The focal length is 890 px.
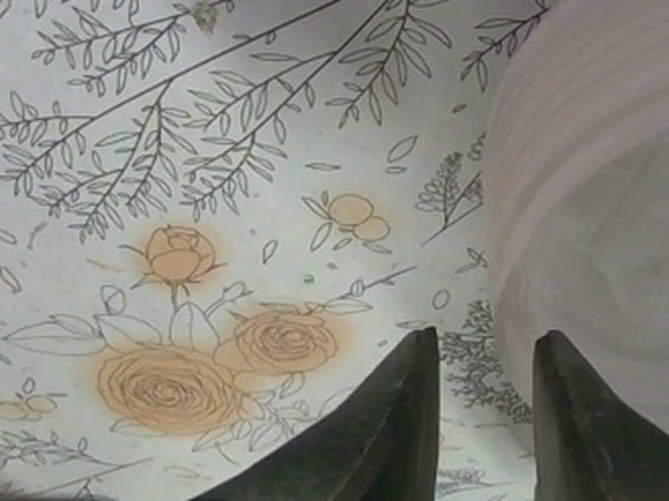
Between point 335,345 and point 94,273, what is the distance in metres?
0.06

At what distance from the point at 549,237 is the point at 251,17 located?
0.07 meters

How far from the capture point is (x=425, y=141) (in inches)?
7.49

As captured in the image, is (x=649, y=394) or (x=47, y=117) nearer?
(x=649, y=394)

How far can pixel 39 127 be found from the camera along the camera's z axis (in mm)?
197

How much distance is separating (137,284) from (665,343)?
130mm

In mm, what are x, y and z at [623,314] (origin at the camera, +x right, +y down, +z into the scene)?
(53, 12, 157)

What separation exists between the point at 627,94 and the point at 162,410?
18.7cm

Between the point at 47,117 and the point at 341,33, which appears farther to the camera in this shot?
the point at 47,117

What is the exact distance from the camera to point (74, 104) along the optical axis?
0.19 m

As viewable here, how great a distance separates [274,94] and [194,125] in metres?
0.02

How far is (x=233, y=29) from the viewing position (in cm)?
17.5

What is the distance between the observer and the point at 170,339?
24.5cm

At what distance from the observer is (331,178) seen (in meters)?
0.20

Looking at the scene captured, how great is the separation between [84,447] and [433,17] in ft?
0.60

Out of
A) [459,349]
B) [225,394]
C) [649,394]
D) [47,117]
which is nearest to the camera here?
[649,394]

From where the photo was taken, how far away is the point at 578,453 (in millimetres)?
88

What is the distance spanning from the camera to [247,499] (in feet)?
0.27

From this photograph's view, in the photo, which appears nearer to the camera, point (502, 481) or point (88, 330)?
point (88, 330)

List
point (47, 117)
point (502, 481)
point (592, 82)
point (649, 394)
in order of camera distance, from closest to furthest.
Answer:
point (592, 82)
point (649, 394)
point (47, 117)
point (502, 481)

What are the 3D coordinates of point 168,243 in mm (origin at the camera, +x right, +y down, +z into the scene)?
(-38, -2, 219)

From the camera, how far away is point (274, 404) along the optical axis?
26.3cm

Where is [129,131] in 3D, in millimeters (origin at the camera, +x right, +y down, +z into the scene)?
(-42, -25, 195)
